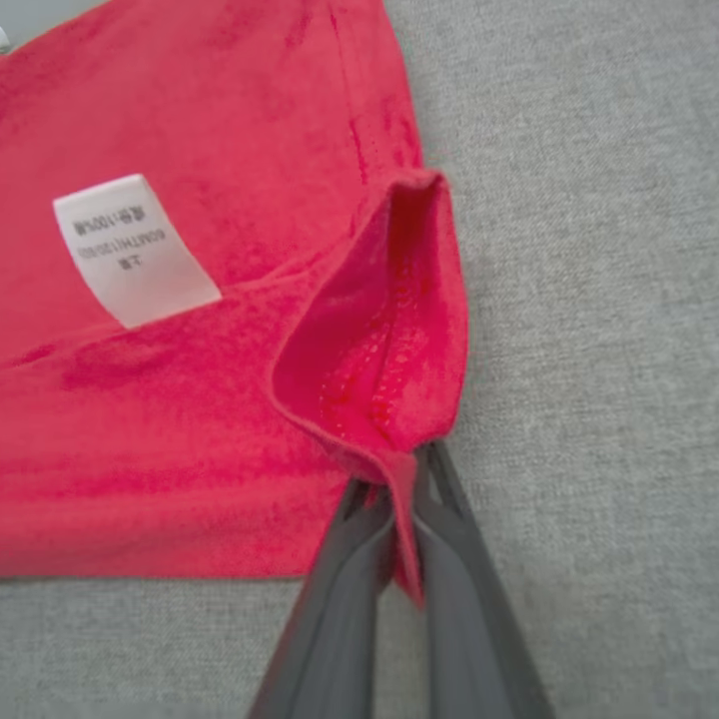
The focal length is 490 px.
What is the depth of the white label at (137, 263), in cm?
10.7
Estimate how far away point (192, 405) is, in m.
0.118
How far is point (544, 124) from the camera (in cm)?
12.7
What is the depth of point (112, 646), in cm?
10.8
